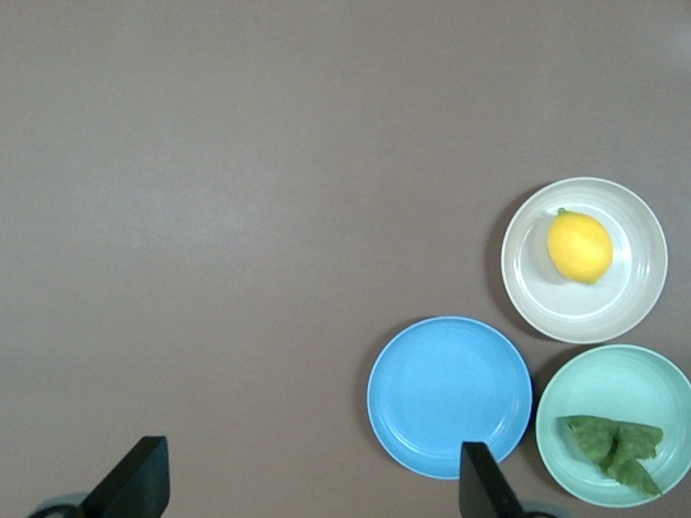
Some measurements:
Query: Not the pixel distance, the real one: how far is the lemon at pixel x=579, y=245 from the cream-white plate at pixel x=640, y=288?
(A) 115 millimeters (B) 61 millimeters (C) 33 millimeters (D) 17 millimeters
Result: A
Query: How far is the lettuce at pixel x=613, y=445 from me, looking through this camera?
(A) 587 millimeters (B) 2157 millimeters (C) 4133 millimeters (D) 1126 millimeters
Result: A
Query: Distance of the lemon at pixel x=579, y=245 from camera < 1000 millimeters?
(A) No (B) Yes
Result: B
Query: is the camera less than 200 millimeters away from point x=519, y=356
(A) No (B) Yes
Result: A
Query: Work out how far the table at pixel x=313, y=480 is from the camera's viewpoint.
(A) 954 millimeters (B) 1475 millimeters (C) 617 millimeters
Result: C
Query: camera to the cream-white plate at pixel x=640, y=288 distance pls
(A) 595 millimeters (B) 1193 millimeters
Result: A
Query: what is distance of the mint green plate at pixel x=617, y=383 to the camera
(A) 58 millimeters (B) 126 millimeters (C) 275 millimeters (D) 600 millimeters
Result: D
